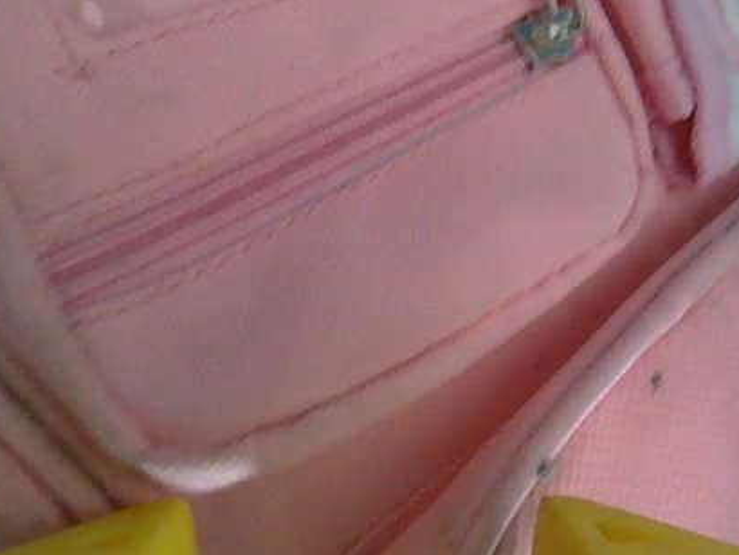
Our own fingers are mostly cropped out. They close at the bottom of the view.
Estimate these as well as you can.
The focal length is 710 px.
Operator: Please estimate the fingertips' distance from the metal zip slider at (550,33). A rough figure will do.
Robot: 0.09 m
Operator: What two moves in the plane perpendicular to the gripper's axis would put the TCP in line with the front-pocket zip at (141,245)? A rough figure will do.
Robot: left: 0.03 m, up: 0.04 m
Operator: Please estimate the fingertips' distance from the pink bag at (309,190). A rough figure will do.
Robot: 0.05 m
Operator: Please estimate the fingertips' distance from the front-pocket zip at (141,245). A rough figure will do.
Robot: 0.05 m
